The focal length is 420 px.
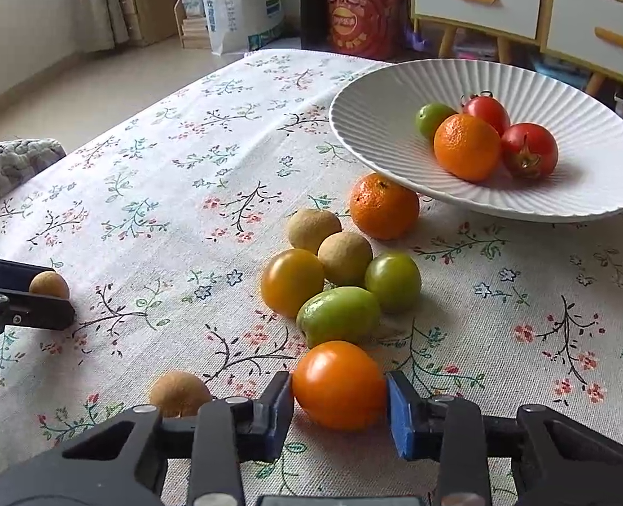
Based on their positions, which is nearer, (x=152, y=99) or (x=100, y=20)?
(x=152, y=99)

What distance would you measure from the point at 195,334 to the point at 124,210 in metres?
0.128

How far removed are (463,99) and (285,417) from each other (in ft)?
0.911

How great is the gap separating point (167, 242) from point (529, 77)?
0.300m

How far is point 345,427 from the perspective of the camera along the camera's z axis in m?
0.126

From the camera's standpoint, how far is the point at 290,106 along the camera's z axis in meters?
0.358

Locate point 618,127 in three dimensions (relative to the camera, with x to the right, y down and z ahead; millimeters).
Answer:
(213, -94, 229)

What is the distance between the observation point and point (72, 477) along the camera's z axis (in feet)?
0.180

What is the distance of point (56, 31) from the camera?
173.6 cm

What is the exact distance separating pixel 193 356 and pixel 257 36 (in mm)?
1587

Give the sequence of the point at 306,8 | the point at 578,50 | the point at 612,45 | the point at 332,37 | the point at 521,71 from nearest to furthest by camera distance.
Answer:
the point at 521,71 → the point at 612,45 → the point at 578,50 → the point at 306,8 → the point at 332,37

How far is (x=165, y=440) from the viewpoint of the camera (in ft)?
0.279

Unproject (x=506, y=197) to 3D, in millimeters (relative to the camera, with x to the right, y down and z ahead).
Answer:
(106, -32, 211)

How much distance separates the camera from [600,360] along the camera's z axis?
15.9cm

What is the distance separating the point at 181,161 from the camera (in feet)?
1.024

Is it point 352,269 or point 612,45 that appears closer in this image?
point 352,269

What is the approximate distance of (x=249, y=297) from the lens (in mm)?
207

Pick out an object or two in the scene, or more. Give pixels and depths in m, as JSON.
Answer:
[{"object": "white ribbed bowl", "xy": [376, 138], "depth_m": 0.248}, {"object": "mandarin", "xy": [466, 146], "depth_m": 0.223}, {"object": "orange tomato", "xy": [339, 381], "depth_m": 0.124}]
